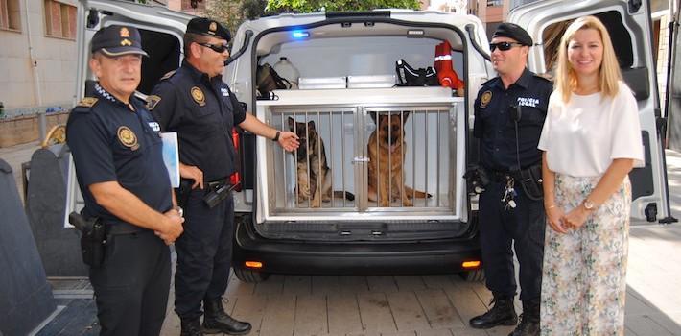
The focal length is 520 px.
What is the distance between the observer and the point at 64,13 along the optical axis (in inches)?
693

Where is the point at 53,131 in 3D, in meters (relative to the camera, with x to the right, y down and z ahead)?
(-2.26, -0.29, 4.10)

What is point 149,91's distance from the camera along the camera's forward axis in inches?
157

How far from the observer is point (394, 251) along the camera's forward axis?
3.23m

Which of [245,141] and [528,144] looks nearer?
[528,144]

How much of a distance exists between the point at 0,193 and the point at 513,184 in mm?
3168

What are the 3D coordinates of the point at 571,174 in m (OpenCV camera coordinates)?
(1.12, 0.03, 2.54)

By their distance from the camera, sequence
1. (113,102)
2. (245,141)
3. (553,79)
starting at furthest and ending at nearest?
(245,141), (553,79), (113,102)

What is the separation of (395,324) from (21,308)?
93.5 inches

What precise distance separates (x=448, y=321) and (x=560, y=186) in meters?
1.34

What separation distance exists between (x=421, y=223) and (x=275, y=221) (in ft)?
3.32

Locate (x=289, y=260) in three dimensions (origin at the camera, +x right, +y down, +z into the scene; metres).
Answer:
(-0.32, 0.58, 3.26)

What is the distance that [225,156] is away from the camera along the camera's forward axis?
3096mm

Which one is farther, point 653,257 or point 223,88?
point 653,257

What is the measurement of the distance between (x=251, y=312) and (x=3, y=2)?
47.0ft

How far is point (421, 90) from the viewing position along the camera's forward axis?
3789 mm

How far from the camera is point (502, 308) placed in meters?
3.35

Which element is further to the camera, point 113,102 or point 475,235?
point 475,235

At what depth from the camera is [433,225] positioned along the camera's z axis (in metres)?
3.58

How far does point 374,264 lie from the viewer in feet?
10.5

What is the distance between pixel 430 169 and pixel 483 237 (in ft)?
5.15

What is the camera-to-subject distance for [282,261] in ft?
10.7

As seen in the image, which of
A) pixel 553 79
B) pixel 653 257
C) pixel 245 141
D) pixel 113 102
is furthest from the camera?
pixel 653 257
